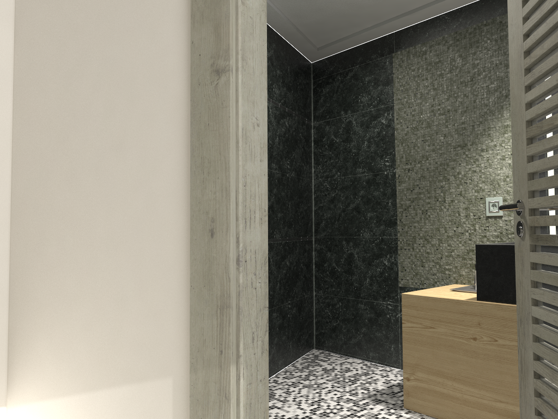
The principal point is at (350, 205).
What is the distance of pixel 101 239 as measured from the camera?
152 centimetres

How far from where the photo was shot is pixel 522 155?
1815 mm

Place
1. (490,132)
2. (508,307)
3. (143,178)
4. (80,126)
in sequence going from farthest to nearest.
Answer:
(490,132)
(508,307)
(80,126)
(143,178)

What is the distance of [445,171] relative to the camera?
362cm

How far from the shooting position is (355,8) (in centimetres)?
364

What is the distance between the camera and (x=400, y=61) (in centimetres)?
395

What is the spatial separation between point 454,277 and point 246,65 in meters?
2.64

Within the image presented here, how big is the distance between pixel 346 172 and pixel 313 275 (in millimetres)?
1069

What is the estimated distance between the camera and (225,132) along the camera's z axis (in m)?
1.28

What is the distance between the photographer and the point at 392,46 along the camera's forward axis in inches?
158

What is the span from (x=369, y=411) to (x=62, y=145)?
91.0 inches

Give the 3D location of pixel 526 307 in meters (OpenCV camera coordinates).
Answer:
(0.66, 0.38, 1.80)

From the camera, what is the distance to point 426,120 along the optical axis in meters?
3.76

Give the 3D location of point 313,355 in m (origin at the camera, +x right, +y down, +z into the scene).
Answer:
(-0.34, 1.36, 4.33)

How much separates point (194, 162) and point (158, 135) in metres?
0.19

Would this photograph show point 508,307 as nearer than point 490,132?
Yes

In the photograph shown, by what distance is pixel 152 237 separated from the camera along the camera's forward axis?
1.42m

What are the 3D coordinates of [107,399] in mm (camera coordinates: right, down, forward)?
(-759, 601, 1483)

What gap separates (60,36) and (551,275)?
6.16 feet

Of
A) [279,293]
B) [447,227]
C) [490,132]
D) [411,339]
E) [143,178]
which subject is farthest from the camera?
[279,293]

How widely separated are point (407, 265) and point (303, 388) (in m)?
1.23

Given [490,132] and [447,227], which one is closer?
[490,132]

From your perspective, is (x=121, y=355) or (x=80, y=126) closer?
(x=121, y=355)
